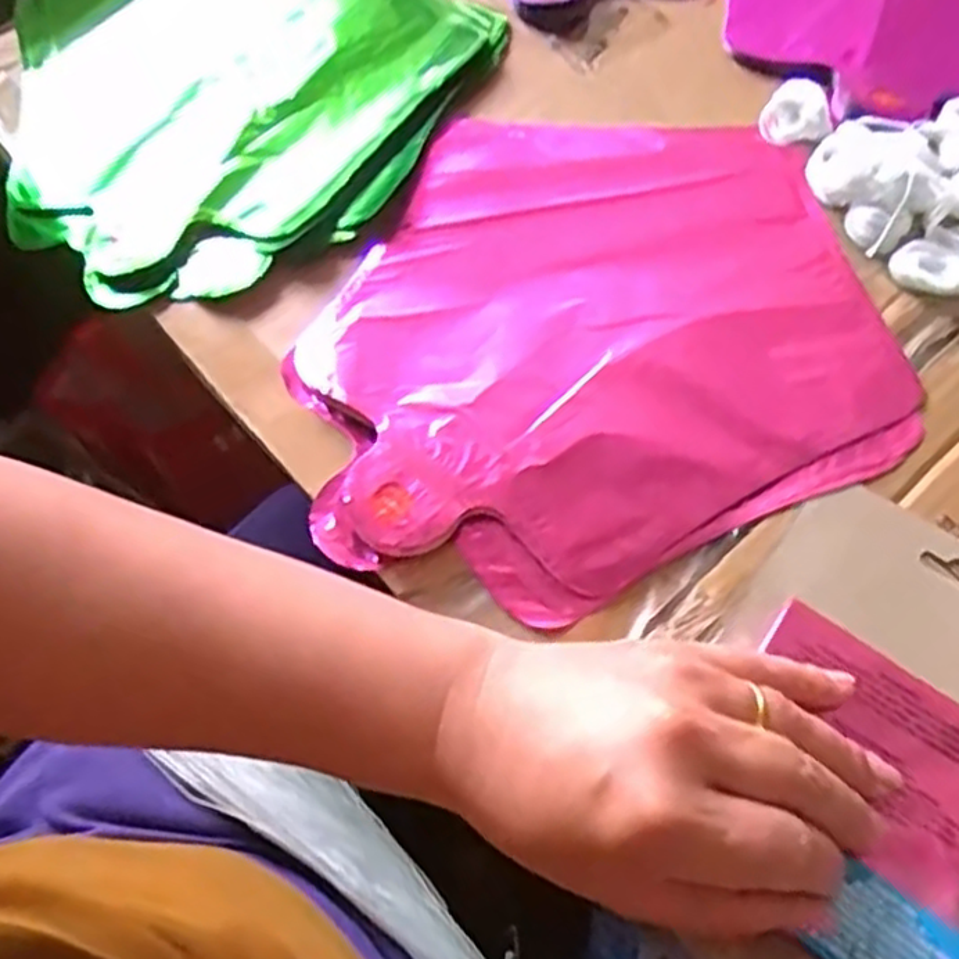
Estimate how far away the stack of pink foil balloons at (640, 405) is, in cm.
37.4
